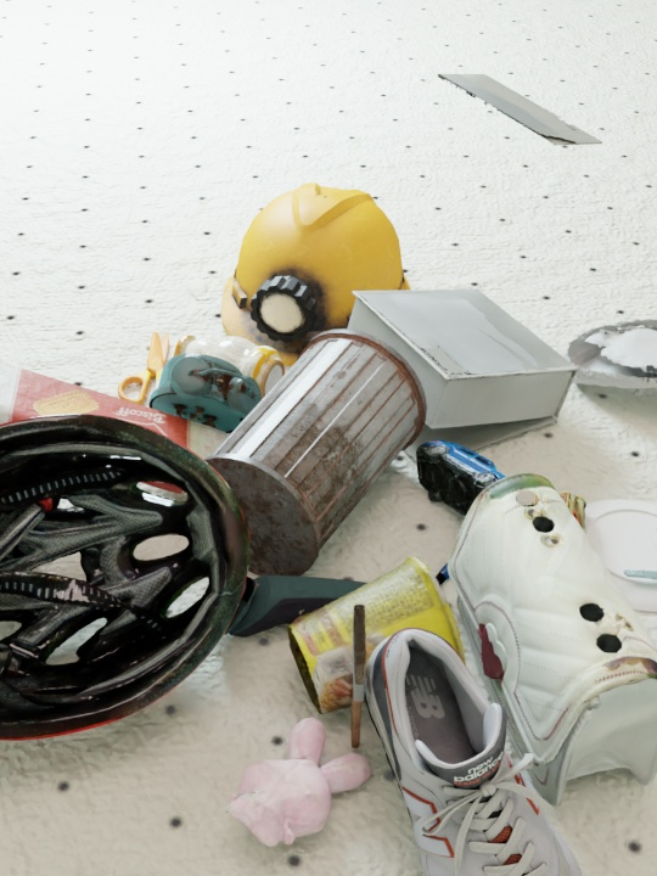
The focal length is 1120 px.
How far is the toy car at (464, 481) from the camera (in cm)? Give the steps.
Edge pixels: (418, 445), (472, 502)
Actual size ~ 6.8 cm
Size in the image = sqrt((472 - 418)**2 + (502 - 445)**2) = 79 px
Depth = focal length * actual size / size in the image = 1120 * 6.8 / 79 = 96.4 cm
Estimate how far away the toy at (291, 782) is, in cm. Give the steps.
Edge pixels: (353, 752), (266, 845)
Actual size ~ 8.5 cm
Size in the image = sqrt((353 - 266)**2 + (845 - 752)**2) = 127 px
Depth = focal length * actual size / size in the image = 1120 * 8.5 / 127 = 75.0 cm
